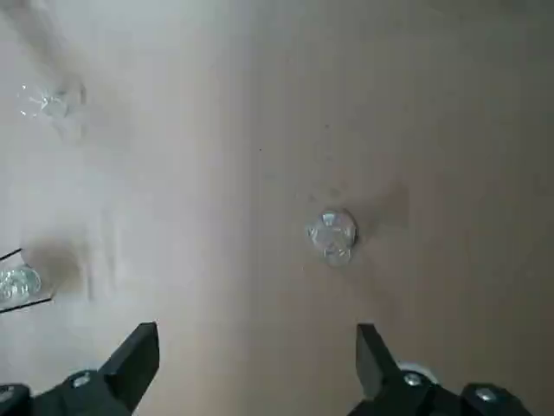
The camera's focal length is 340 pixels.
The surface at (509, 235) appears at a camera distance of 57.9 centimeters.
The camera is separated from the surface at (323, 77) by 57.6 centimeters.
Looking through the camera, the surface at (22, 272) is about 63.4 centimeters away.
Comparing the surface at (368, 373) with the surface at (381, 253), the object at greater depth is the surface at (381, 253).
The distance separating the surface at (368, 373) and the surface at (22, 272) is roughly 73.3 centimeters.
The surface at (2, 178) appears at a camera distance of 63.3 centimeters.
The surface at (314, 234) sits 60.2 centimeters from the camera.
